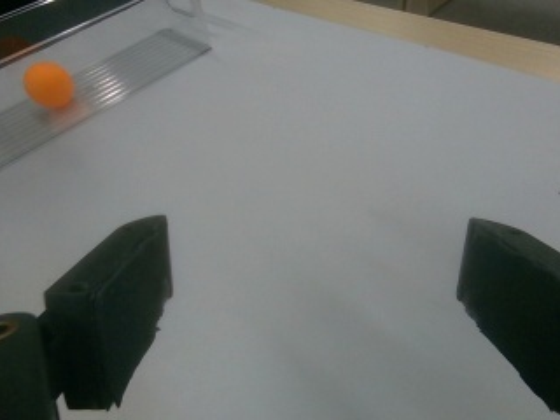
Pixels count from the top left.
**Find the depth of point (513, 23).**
Somewhere near 65.5in.

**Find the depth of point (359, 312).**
Somewhere near 7.8in.

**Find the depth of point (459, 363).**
Somewhere near 7.0in.

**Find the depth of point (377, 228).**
Somewhere near 9.1in.

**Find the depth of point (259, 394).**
Somewhere near 7.0in.

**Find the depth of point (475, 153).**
Somewhere near 10.3in.

